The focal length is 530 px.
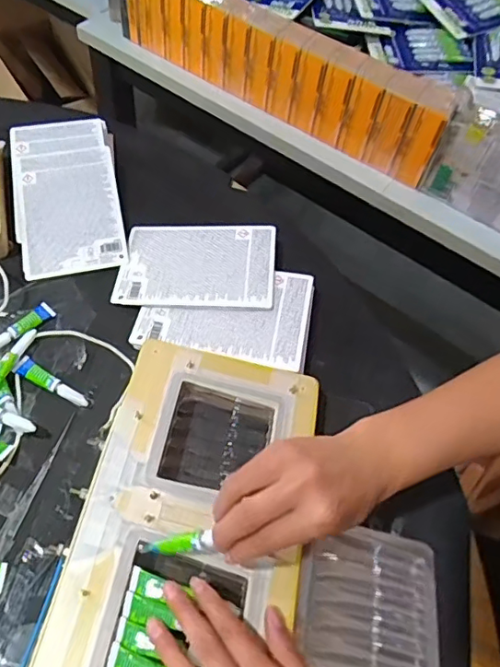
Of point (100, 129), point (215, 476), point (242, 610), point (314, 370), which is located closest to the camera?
point (242, 610)

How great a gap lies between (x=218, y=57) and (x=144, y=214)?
250 millimetres

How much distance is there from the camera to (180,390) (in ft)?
1.60

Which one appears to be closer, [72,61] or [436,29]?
[436,29]

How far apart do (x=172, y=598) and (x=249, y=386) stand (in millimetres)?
179

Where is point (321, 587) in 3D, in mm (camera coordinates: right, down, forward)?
(52, 194, 449)

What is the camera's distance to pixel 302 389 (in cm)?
50.3

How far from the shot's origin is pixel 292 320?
540 mm

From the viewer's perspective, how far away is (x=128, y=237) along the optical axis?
23.58 inches

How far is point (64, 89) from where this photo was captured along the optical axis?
4.231 ft

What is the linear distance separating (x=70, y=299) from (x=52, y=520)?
21.8 centimetres

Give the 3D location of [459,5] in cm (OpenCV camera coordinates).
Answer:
(32.7, -51.6, 82.6)

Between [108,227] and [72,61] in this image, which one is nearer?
[108,227]

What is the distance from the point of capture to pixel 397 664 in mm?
430

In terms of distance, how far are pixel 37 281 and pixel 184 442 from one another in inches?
9.72

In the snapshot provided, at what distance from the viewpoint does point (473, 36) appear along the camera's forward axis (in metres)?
0.79

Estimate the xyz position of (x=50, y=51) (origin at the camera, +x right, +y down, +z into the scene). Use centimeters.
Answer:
(-56.3, -79.7, 137.2)

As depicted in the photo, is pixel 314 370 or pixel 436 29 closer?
pixel 314 370

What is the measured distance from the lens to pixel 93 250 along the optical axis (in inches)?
22.91

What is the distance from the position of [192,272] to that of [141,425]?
0.18 metres

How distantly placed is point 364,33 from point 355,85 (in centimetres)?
25.1

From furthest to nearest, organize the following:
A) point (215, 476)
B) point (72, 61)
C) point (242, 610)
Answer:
point (72, 61), point (215, 476), point (242, 610)

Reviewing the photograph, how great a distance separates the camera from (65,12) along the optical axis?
900 millimetres
